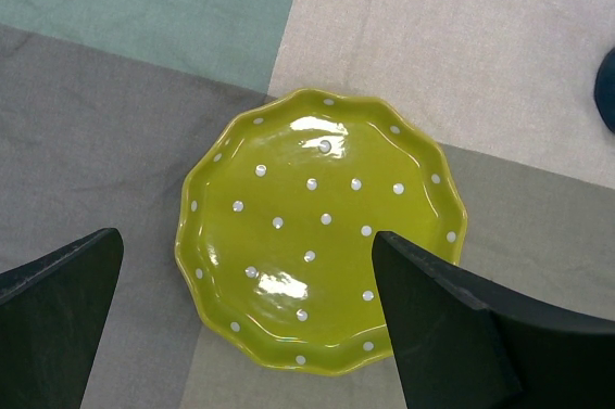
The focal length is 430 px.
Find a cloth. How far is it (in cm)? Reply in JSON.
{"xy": [109, 47], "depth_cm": 28.5}
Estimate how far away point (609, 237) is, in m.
0.311
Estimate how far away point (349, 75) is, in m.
0.294
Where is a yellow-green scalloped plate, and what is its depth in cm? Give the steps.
Pixel: (312, 171)
Edges: (232, 342), (399, 116)
Apparent size = √((399 − 232)² + (342 − 116)²) = 281 px
Actual size ≈ 18.8 cm
Depth = focal length × actual size / apparent size = 430 × 18.8 / 281 = 28.8 cm
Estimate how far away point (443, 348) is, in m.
0.092
